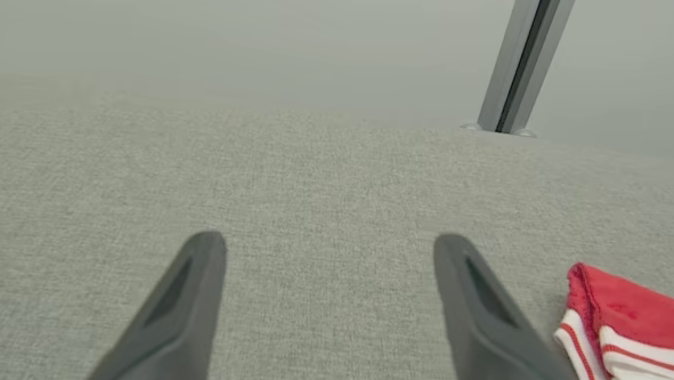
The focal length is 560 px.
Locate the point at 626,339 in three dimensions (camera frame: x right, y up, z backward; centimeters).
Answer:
(12.0, -6.2, -22.7)

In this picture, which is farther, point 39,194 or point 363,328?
point 39,194

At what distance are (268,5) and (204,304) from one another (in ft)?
2.128

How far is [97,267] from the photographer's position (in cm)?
25.1

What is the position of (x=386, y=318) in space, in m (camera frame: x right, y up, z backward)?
(0.022, -0.057, -0.244)

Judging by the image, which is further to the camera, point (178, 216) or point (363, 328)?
point (178, 216)

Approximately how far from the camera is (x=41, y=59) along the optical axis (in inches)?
28.84

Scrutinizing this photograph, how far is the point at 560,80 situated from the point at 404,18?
231mm

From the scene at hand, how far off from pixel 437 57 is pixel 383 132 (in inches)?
13.40

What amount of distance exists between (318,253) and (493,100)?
1.768 feet

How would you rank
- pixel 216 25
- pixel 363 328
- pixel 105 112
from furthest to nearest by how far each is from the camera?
1. pixel 216 25
2. pixel 105 112
3. pixel 363 328

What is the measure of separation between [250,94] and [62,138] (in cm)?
40.6

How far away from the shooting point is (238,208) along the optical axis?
0.302 metres

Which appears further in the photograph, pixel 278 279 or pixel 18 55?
pixel 18 55

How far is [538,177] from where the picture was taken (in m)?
0.380

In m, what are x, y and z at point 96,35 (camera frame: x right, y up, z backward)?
(-0.302, 0.194, -0.714)

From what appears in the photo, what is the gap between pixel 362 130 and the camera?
0.415 metres

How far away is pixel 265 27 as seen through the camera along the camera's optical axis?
701 mm

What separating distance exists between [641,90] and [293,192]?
0.618m

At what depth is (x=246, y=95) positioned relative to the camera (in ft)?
2.455

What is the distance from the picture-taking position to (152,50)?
72.3cm

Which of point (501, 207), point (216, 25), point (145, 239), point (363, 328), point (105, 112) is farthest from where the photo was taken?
point (216, 25)

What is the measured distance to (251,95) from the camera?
747mm
